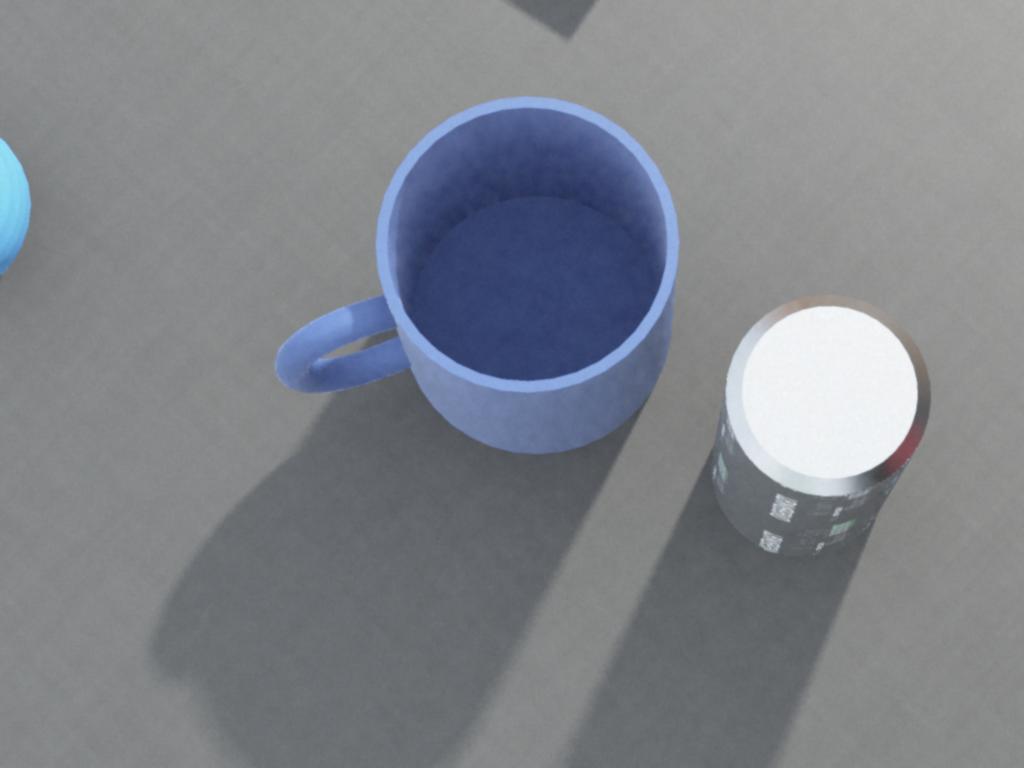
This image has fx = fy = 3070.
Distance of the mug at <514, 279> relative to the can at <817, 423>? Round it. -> 17 cm.
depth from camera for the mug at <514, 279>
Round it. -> 93 cm.
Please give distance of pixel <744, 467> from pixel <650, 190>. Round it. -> 9 cm.
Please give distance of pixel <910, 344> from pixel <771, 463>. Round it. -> 5 cm.
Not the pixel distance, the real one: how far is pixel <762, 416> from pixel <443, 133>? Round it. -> 12 cm.
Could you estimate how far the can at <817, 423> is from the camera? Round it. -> 79 cm.
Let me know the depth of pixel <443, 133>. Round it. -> 84 cm.
